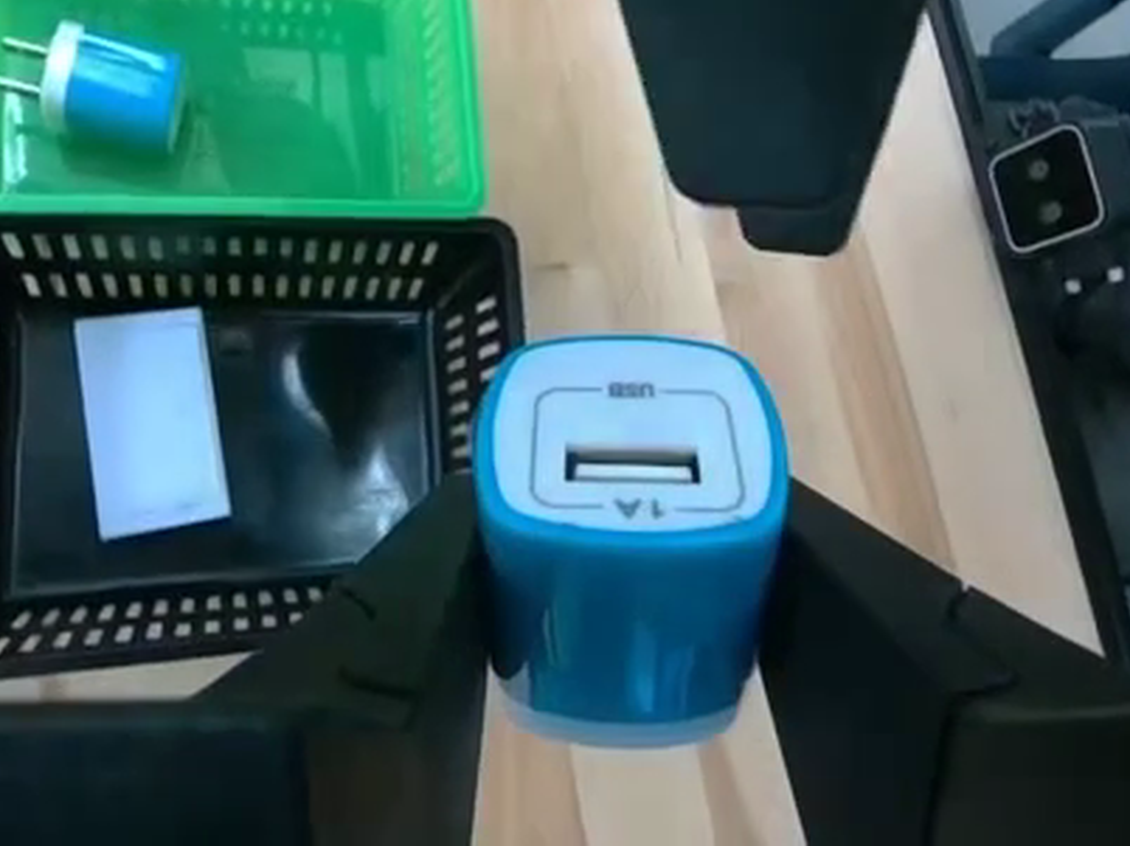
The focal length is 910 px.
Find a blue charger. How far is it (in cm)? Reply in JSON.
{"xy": [631, 428], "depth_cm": 8.6}
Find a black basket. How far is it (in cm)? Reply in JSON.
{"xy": [361, 310], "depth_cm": 29.7}
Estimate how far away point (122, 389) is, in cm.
25.6
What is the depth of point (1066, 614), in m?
0.367
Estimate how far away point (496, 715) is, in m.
0.289
